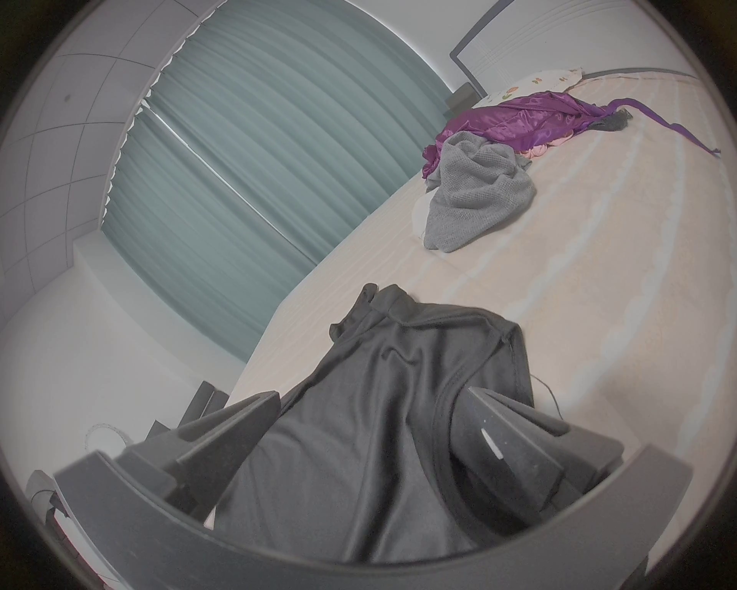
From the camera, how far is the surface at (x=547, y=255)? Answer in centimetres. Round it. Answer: ~14 centimetres
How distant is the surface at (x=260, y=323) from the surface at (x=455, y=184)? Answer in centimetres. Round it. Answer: ~209 centimetres
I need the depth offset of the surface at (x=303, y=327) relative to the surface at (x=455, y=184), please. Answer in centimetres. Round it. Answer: ~30 centimetres
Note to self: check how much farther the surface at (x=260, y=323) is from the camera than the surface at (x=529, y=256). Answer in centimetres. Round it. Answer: ~172 centimetres
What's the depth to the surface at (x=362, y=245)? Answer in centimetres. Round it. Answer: ~67 centimetres
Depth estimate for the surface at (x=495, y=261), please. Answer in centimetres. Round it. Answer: ~19 centimetres
